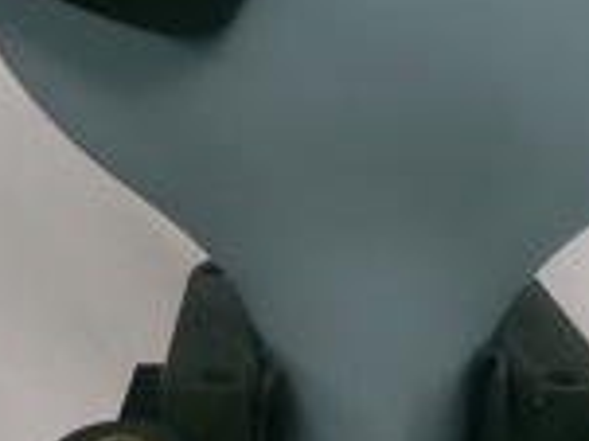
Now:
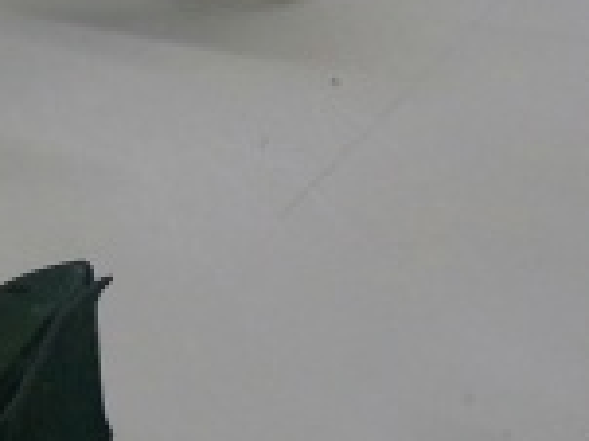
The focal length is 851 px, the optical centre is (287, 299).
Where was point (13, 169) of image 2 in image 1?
hidden
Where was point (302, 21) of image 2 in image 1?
out of view
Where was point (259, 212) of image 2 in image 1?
out of view
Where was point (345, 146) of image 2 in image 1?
out of view
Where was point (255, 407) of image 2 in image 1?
out of view
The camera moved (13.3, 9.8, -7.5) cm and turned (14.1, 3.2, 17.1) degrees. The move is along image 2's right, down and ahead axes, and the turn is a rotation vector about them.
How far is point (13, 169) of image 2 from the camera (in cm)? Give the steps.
In image 1: hidden, so can't triangulate
Depth ≈ 28.3 cm
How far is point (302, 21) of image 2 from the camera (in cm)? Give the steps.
In image 1: out of view, so can't triangulate
Depth ≈ 34.2 cm
